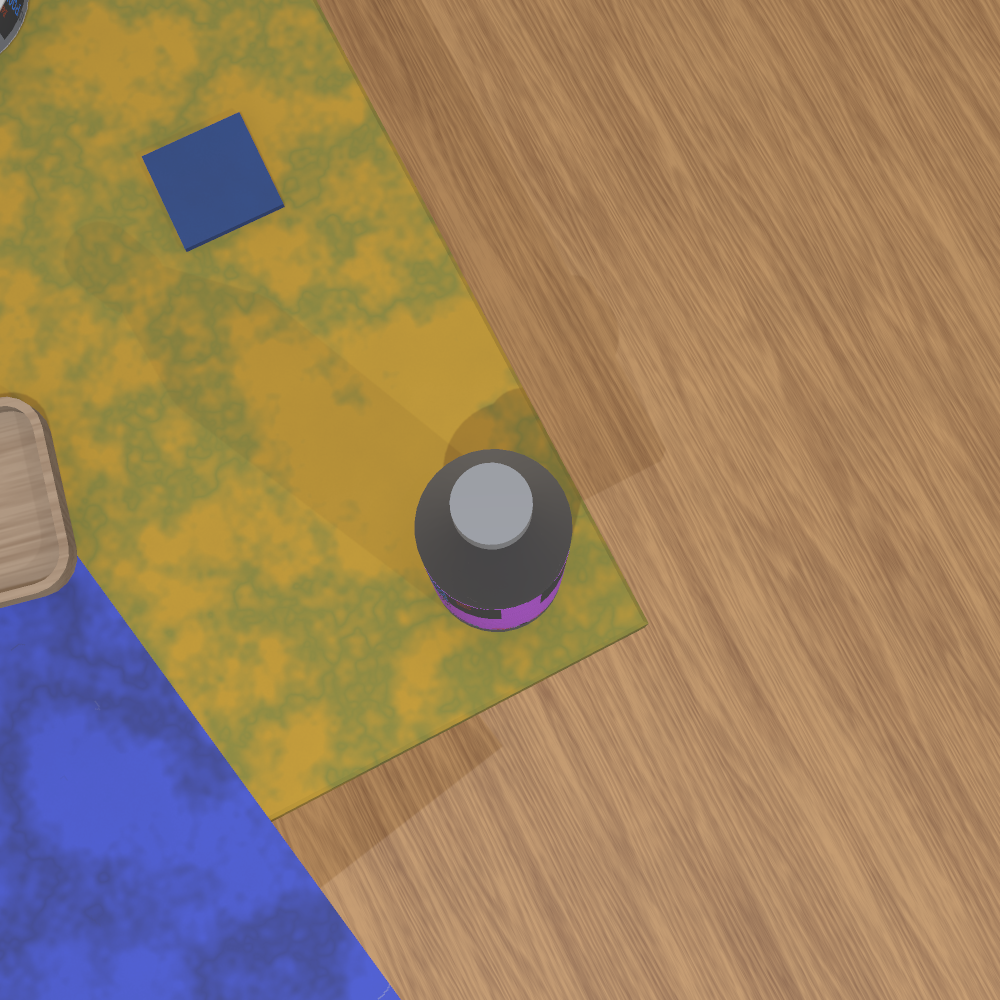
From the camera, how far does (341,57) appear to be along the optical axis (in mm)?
800

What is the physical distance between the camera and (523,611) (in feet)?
2.214

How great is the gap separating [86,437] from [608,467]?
86.0 centimetres

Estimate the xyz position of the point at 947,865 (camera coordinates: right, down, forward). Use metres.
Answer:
(0.425, 0.347, 1.508)

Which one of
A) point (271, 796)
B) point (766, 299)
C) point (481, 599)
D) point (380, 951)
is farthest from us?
point (766, 299)

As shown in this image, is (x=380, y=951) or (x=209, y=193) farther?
(x=380, y=951)

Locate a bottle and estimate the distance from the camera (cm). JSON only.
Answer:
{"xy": [494, 538], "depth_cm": 57.0}

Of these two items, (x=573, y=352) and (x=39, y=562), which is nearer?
(x=39, y=562)

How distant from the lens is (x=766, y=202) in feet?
5.303

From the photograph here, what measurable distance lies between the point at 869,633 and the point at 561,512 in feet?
3.250

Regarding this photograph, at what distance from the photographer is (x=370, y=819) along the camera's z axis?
1.520 m

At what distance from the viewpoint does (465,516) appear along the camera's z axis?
0.572 m

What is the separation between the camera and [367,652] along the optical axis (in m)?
0.752

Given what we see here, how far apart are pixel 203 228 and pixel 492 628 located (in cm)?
24.5

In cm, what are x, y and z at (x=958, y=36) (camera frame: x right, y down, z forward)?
(47.4, -47.9, 164.3)

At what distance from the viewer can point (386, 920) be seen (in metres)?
1.505

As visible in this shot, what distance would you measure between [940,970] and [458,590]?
105.4 cm

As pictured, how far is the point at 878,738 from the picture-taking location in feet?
5.013
